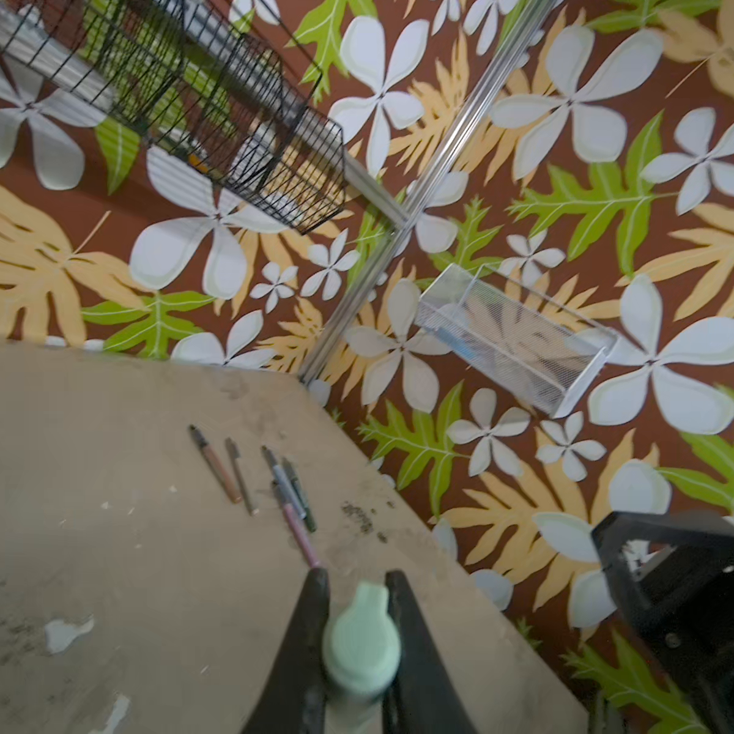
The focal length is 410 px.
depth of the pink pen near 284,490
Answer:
54 cm
